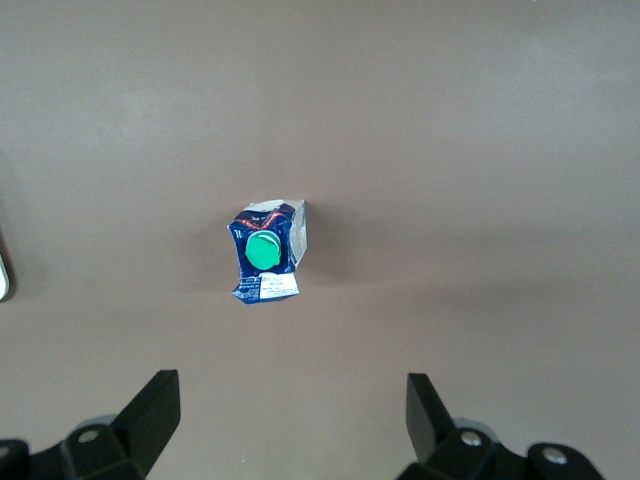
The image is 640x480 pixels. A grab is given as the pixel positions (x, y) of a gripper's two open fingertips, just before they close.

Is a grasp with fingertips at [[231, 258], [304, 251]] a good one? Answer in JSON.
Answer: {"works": true}

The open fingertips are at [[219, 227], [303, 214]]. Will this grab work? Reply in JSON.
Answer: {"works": true}

